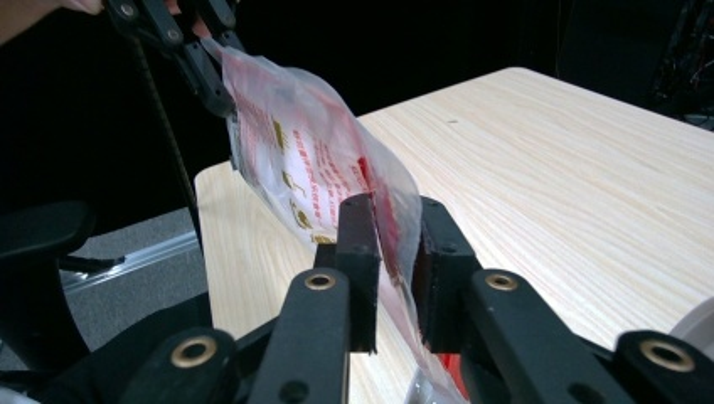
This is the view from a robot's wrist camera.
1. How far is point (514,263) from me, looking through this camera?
33.0 cm
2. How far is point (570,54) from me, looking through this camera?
134.7 cm
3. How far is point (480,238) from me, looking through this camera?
36.0 cm
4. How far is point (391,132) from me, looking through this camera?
55.0 cm
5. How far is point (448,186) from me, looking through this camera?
43.1 cm
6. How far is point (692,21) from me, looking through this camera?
129.5 cm
